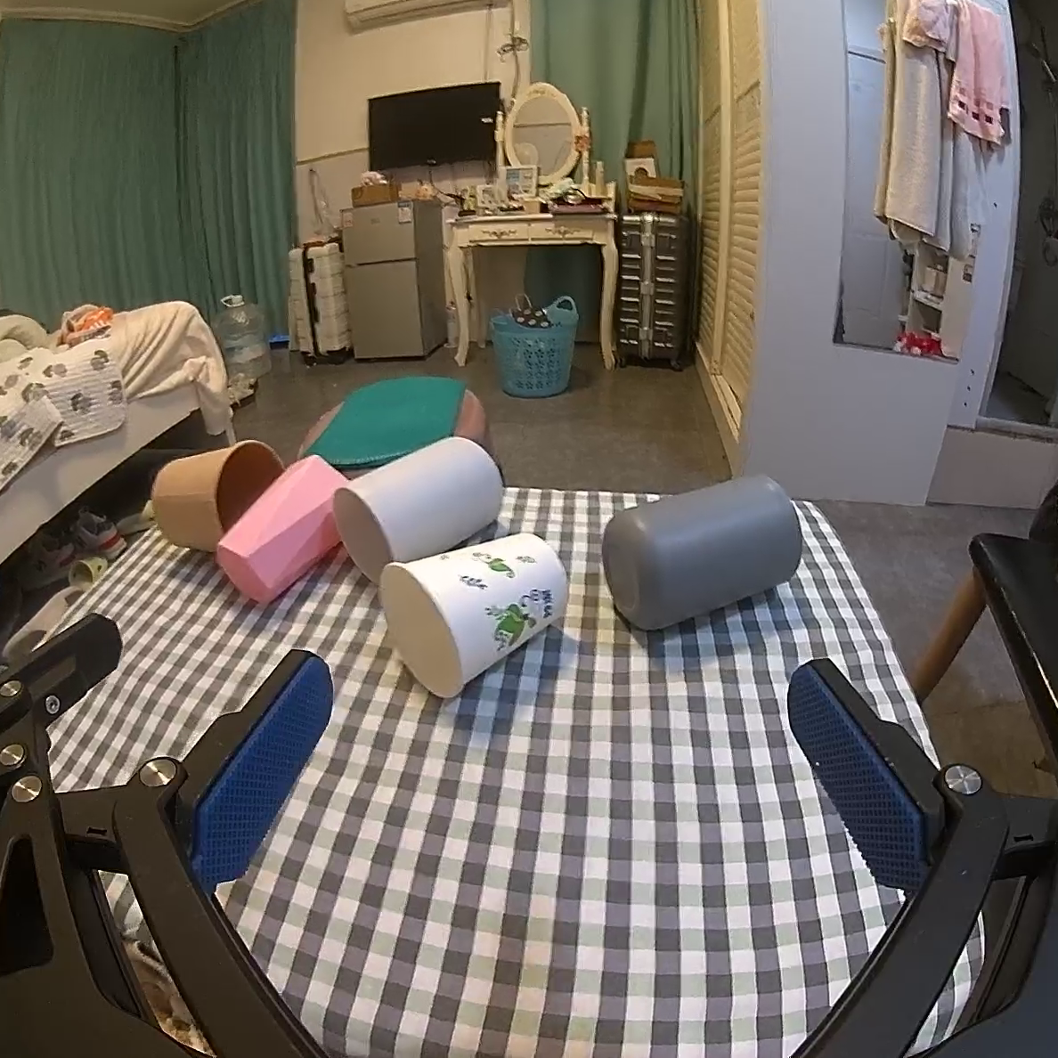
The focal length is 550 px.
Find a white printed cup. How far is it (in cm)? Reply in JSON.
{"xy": [461, 609], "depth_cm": 23.7}
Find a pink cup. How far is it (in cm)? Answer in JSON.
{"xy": [288, 529], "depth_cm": 32.0}
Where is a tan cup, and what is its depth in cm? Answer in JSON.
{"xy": [204, 492], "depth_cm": 31.7}
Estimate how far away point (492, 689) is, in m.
0.267
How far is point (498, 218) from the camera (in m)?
2.196
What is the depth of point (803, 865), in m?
0.173
